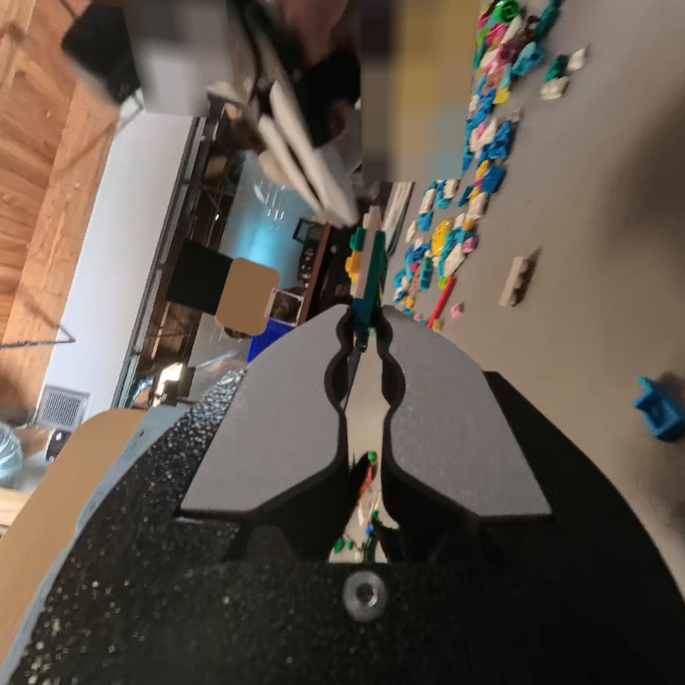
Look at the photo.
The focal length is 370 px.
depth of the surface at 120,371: 3.847 m
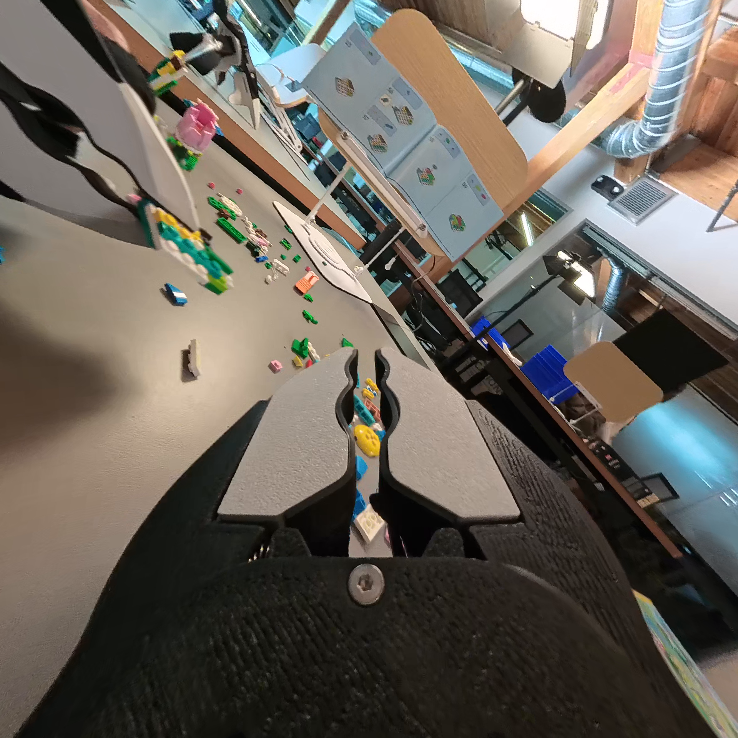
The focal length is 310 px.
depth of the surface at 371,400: 0.336 m
